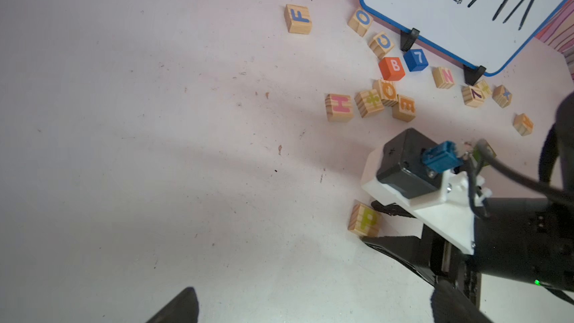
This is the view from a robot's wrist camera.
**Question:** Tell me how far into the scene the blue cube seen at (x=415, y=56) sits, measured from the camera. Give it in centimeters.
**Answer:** The z-distance from the camera to the blue cube seen at (x=415, y=56) is 35.6 centimeters.

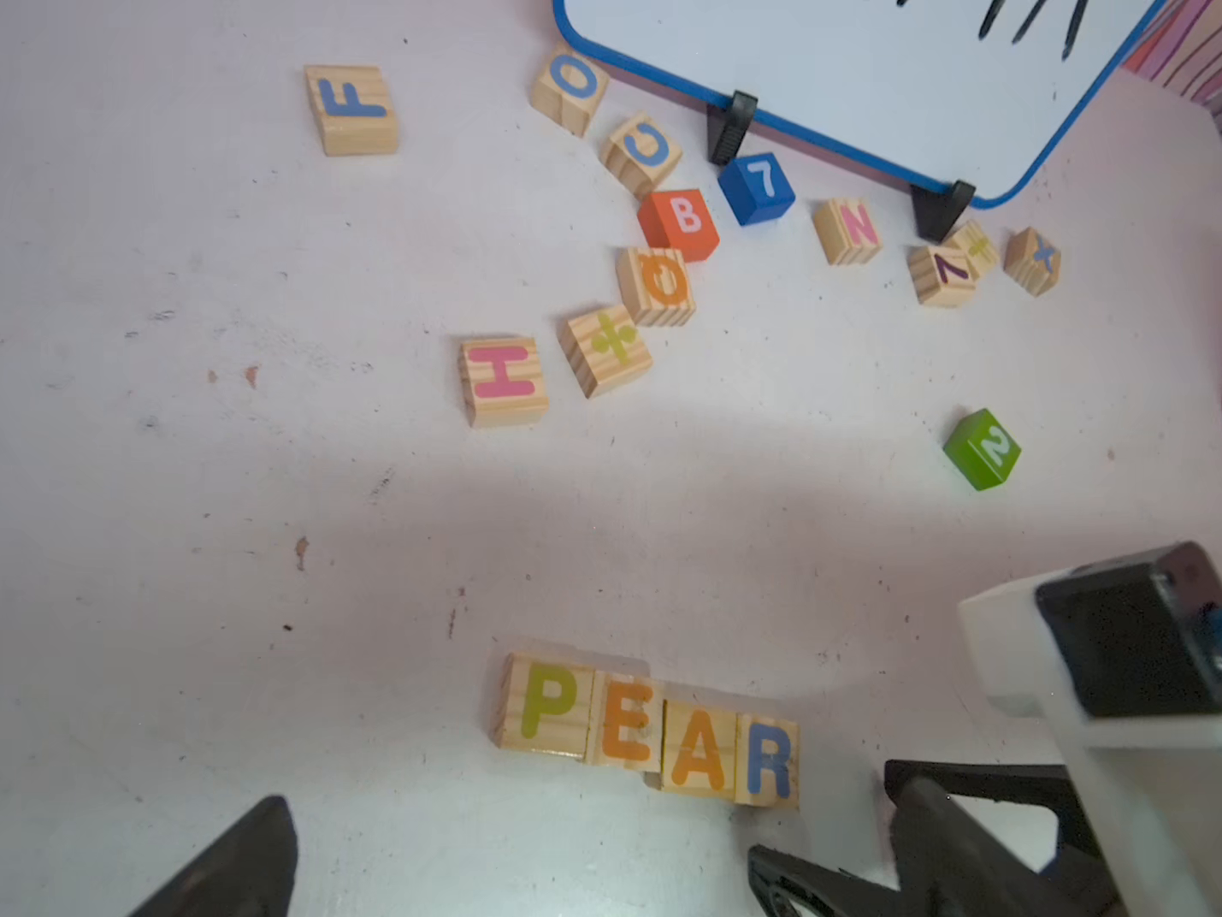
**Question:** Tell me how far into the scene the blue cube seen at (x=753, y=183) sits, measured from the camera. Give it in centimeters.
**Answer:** The z-distance from the camera to the blue cube seen at (x=753, y=183) is 29.7 centimeters.

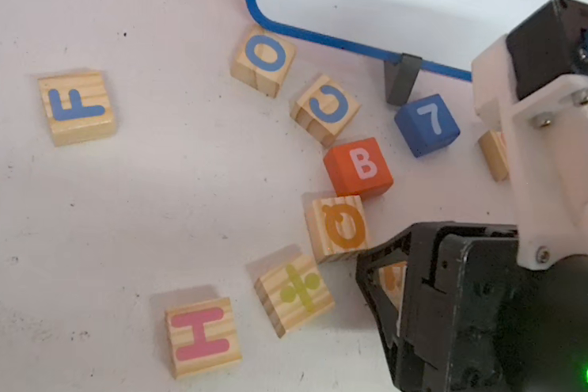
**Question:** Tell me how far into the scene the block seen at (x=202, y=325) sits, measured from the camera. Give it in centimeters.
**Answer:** The z-distance from the camera to the block seen at (x=202, y=325) is 24.1 centimeters.

